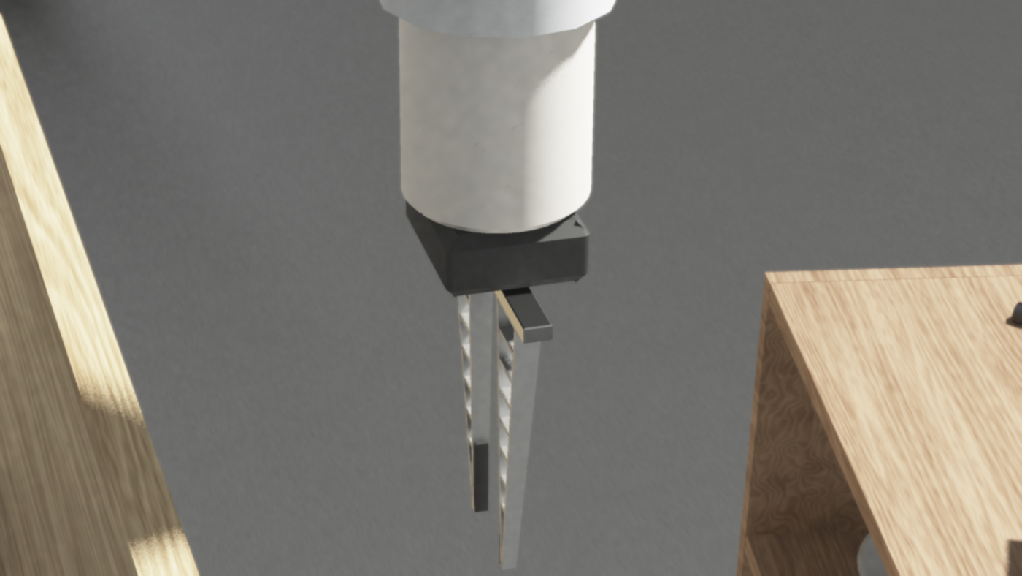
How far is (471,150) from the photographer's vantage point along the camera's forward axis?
34.56 inches

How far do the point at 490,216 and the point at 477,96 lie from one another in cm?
4.5

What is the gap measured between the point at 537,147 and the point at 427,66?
0.046 meters

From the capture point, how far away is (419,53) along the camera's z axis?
87.3 centimetres

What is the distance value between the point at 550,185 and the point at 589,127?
2.6 centimetres

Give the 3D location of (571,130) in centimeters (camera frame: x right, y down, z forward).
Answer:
(2.1, -5.3, 88.7)

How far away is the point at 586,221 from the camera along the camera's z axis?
11.702ft

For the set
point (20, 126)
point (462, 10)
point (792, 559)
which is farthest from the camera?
point (792, 559)

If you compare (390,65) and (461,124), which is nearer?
(461,124)

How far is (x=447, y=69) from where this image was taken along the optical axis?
0.867 meters

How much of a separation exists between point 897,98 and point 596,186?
0.570m

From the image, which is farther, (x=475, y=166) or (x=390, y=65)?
(x=390, y=65)

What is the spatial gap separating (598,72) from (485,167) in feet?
10.295

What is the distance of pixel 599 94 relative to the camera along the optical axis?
154.67 inches

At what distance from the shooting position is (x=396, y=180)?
11.988 ft

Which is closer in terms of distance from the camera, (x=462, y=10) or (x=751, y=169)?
(x=462, y=10)

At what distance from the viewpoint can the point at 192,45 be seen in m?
4.031

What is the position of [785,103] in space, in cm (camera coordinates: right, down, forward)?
(41.2, -27.6, 392.6)

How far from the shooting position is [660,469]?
302.8 centimetres

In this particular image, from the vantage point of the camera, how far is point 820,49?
4.108 metres

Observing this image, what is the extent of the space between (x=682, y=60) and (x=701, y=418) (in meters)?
1.053

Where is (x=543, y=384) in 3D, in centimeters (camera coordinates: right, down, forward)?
(3.9, 11.8, 318.4)

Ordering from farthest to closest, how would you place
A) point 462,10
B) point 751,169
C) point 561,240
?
point 751,169, point 561,240, point 462,10
